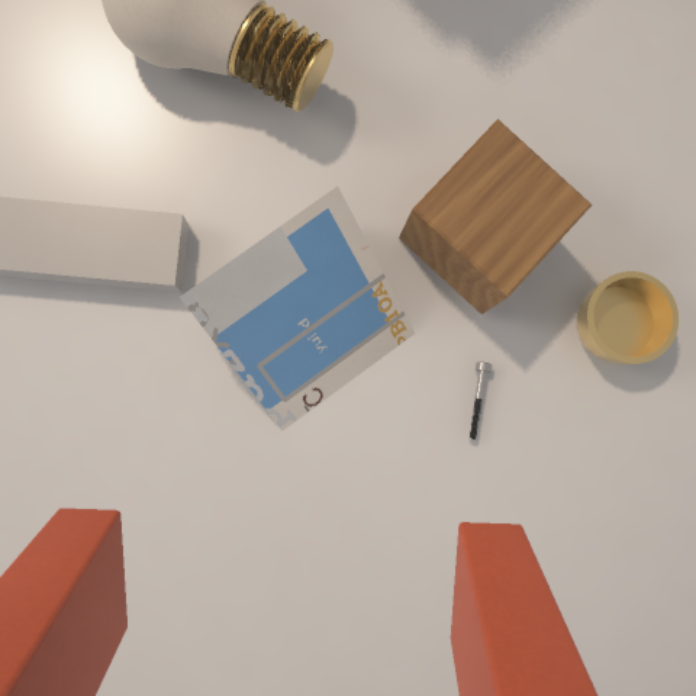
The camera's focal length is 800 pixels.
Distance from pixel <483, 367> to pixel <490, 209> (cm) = 5.7
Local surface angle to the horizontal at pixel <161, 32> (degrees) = 57
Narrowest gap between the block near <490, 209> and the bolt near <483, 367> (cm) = 1.7
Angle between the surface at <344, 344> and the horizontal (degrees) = 43
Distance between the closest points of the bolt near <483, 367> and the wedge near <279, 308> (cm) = 2.3
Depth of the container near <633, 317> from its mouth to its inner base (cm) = 1.3
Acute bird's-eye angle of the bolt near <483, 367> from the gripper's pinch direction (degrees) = 82
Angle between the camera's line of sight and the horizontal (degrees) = 84
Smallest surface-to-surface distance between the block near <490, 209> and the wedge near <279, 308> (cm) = 1.5
